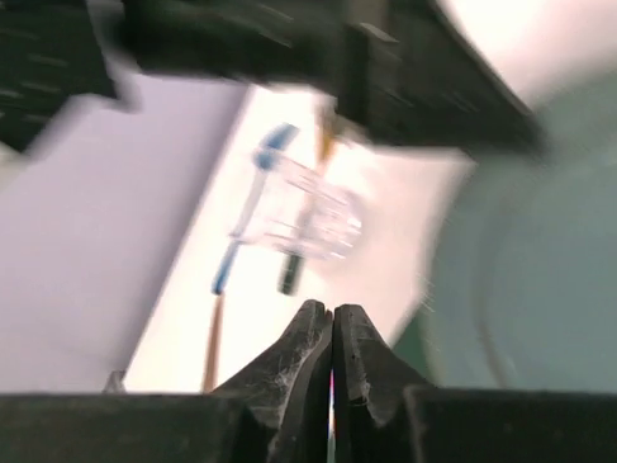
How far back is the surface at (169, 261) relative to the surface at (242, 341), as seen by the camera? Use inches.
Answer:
Roughly 8.8 in farther from the camera.
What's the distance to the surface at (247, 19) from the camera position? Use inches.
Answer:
The camera is 8.8 in from the surface at (247, 19).
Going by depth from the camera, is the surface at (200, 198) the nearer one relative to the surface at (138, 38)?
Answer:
no
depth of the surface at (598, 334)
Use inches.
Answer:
The camera is 9.9 in from the surface at (598, 334).
